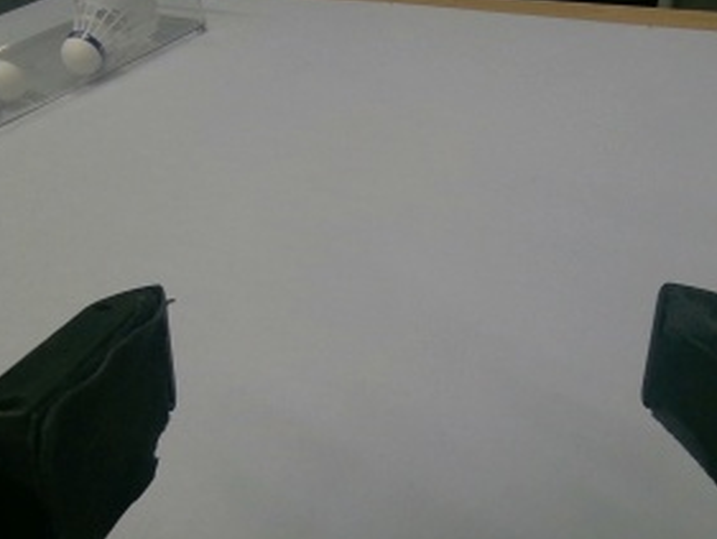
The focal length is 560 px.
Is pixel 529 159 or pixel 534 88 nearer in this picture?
pixel 529 159

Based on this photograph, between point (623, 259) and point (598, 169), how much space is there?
0.06 m

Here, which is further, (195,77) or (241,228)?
(195,77)

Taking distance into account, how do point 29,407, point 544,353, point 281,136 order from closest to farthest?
point 29,407 → point 544,353 → point 281,136

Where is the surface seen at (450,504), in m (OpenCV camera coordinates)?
(0.024, 0.062, 0.146)

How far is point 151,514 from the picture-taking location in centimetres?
15.2

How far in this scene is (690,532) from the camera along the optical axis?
0.13 meters

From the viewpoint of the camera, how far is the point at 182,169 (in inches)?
11.56

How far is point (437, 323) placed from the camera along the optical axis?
0.19m

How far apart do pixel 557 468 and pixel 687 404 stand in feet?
0.24

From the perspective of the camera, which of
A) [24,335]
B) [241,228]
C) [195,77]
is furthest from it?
[195,77]

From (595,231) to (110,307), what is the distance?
0.634 feet

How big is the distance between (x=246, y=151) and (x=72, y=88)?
183 mm

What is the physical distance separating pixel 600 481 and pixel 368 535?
0.207 feet

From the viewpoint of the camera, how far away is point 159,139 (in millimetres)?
321

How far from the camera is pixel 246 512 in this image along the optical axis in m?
0.15

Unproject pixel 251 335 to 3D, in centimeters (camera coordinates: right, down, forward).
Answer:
(-3.8, 2.4, 19.9)

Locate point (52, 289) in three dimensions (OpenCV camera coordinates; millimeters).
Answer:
(-127, 9, 231)

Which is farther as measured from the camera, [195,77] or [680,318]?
[195,77]

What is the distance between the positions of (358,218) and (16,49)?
0.994 ft

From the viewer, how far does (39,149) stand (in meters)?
0.33

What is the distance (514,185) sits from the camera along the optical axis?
0.826 ft

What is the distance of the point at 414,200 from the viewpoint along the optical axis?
25.1 centimetres
